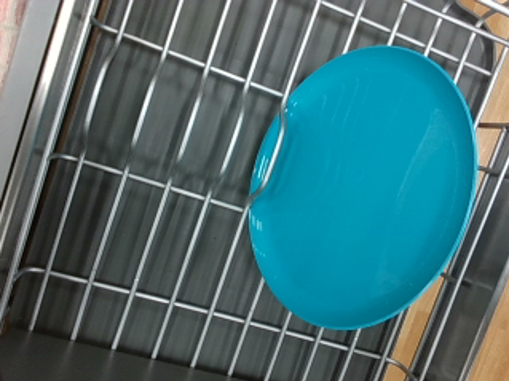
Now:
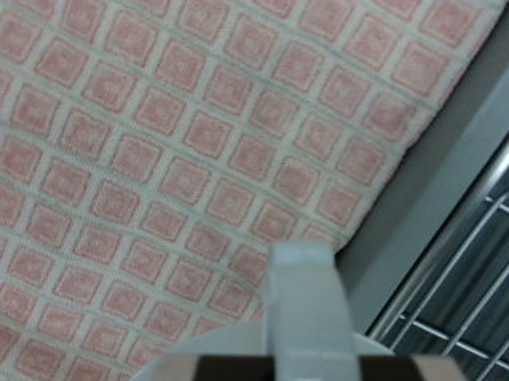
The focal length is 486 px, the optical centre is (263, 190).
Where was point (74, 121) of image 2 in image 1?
out of view
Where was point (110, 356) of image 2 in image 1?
out of view
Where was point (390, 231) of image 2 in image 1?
out of view
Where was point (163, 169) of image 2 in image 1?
out of view
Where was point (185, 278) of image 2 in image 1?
out of view
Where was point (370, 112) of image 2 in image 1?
out of view
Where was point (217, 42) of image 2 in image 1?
out of view
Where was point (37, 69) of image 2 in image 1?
out of view
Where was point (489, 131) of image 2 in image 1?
[13, 109]
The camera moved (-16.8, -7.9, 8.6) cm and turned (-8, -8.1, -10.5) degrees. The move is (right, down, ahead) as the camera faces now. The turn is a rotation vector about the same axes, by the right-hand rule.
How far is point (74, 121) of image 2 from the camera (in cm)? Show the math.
Match in image 1: out of view, so can't triangulate
Estimated depth ≈ 20.1 cm
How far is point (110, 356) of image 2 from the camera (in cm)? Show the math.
Match in image 1: out of view, so can't triangulate
Estimated depth ≈ 23.7 cm
